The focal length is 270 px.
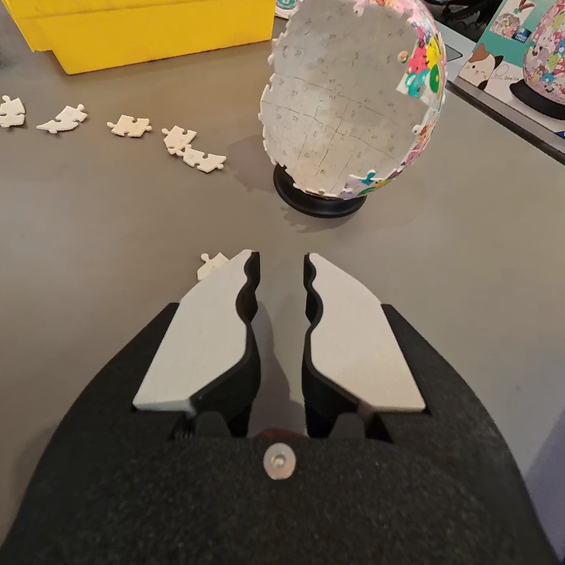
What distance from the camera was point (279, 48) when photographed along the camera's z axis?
18.3cm

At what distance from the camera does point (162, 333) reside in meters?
0.080

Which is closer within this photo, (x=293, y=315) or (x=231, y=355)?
(x=231, y=355)

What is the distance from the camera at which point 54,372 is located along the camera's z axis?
0.158m

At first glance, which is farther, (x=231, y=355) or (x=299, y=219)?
(x=299, y=219)

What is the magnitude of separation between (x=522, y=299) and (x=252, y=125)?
0.984ft

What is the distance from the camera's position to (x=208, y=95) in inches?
11.77

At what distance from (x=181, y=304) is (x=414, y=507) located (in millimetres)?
79

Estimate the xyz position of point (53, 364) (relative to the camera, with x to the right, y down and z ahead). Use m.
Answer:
(-0.136, 0.049, 0.160)

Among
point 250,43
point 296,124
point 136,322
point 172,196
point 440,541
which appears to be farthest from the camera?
point 250,43

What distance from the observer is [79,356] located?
0.163 meters

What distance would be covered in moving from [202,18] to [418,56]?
0.305 m

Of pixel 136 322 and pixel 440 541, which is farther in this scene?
pixel 136 322

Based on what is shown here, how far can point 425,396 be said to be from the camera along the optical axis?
0.065m

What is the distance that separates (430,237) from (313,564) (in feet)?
0.822

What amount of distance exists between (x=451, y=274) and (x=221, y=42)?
0.394 m

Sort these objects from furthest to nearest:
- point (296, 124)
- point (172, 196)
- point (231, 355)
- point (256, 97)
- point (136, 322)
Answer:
point (256, 97)
point (172, 196)
point (296, 124)
point (136, 322)
point (231, 355)

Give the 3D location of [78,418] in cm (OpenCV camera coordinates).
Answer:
(-4.5, 3.0, 5.9)

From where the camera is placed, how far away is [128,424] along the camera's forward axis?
0.059 metres

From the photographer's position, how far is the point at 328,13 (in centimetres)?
14.8

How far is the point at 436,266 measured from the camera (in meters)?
0.224

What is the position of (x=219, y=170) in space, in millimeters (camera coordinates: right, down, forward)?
(-59, -106, 248)

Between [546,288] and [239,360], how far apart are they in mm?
282
